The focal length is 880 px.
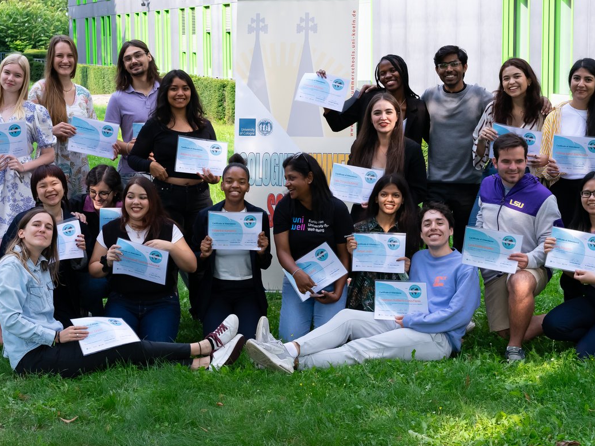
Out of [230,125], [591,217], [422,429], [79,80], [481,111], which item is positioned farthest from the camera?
[79,80]

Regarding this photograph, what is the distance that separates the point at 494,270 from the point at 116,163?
978 cm

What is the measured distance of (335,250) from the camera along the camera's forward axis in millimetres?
6414

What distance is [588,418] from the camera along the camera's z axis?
480 centimetres

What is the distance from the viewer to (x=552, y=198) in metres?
5.82

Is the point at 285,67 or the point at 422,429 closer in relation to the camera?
the point at 422,429

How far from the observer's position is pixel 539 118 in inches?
247

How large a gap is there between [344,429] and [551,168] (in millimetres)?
2470

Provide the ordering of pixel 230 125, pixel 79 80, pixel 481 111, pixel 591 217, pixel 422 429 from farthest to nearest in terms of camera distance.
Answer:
1. pixel 79 80
2. pixel 230 125
3. pixel 481 111
4. pixel 591 217
5. pixel 422 429

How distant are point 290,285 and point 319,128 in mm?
1670

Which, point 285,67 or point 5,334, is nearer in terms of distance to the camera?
point 5,334

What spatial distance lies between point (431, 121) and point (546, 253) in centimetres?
151

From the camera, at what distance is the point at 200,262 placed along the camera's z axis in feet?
20.7

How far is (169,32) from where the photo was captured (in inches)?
1308

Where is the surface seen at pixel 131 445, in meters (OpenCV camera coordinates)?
(-0.85, 1.14, 4.51)

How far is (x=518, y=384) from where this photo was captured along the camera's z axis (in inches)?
210

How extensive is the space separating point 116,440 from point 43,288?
4.42 ft

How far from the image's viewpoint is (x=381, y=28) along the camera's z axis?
17.4 m

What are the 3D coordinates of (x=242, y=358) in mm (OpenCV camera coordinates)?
(-358, 888, 5747)

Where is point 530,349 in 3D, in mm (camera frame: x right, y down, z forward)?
(1604, 874, 6064)

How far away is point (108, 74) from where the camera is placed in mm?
36599

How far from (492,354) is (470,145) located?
1.62 m

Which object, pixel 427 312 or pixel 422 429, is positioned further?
pixel 427 312
